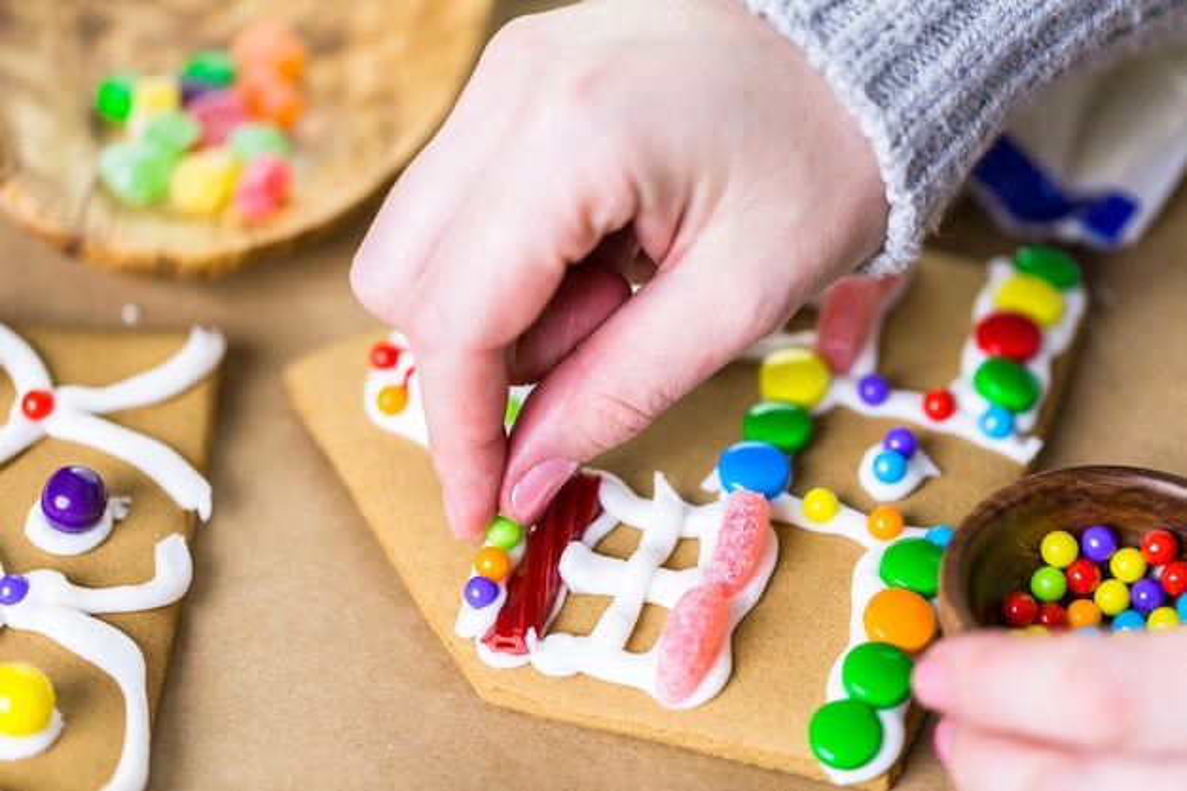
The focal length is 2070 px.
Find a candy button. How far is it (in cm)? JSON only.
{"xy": [844, 733], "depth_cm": 38.5}
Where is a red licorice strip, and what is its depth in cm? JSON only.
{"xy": [543, 566], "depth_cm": 41.5}
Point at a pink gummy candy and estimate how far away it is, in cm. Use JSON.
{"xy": [691, 643], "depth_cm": 39.2}
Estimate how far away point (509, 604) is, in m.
0.411
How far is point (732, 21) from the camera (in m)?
0.378
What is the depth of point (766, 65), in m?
0.374
